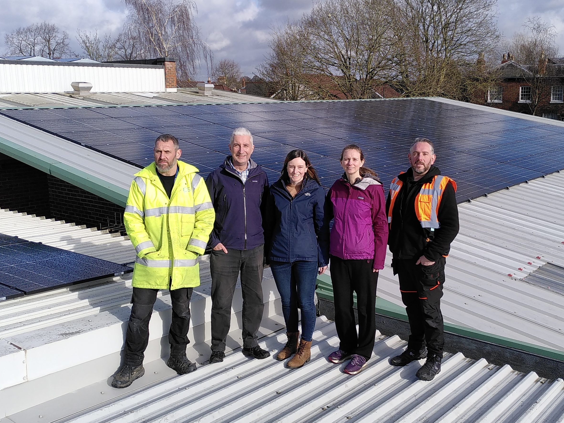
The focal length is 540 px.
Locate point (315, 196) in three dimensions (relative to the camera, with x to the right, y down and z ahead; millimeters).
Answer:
(281, -129, 4598)

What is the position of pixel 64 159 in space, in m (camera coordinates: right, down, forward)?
(-3.08, -0.73, 7.74)

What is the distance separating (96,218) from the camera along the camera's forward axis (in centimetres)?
1143

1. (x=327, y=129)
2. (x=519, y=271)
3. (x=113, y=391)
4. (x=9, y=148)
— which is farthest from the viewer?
(x=327, y=129)

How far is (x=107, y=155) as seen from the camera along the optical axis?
26.9 ft

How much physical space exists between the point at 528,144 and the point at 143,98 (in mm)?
12311

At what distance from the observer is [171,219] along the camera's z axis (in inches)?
168

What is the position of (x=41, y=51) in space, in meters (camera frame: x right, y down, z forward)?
(-27.82, -18.51, 63.35)

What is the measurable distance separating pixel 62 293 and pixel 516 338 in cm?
414

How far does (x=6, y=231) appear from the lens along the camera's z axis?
790 centimetres

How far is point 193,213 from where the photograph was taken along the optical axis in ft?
14.4

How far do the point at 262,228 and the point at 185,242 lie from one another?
71 centimetres

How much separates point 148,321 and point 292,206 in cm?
149

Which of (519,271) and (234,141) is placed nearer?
(234,141)

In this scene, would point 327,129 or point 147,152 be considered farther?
point 327,129

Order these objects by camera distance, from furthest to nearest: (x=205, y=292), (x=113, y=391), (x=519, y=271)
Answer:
1. (x=519, y=271)
2. (x=205, y=292)
3. (x=113, y=391)

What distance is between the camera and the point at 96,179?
700cm

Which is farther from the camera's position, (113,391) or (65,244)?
(65,244)

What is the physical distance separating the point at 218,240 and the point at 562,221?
6.31 m

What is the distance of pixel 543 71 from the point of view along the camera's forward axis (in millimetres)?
51521

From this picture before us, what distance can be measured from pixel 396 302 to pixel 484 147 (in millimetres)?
8317

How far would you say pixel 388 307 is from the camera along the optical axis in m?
5.33

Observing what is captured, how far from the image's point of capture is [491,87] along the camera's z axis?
41.5 m
